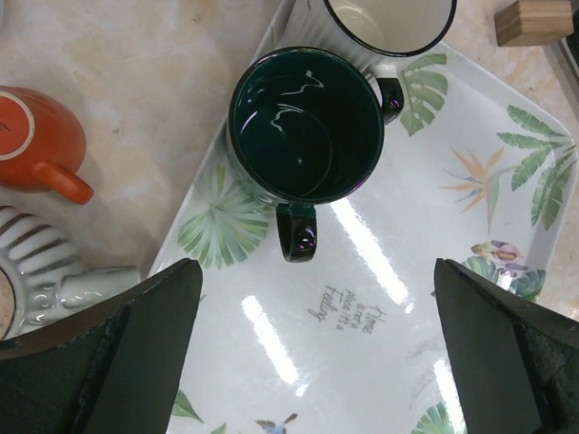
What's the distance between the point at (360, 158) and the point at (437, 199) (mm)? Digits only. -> 121
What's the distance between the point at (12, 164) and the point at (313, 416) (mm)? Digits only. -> 262
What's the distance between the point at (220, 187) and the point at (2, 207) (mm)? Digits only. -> 128
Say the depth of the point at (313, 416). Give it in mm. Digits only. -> 315
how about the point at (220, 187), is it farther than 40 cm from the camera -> No
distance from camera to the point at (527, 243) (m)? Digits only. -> 0.366
